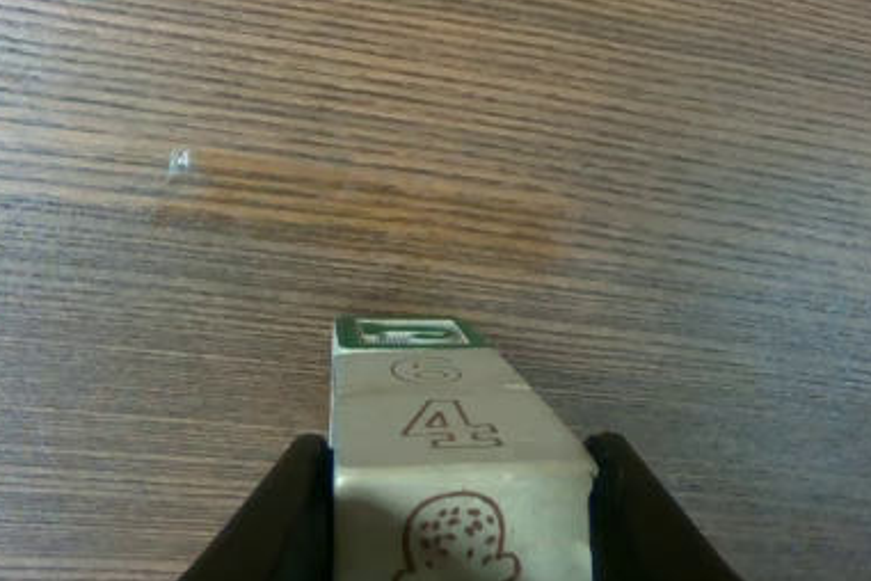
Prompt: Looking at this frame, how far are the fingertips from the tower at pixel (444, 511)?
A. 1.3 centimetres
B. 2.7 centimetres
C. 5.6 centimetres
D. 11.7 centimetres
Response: A. 1.3 centimetres

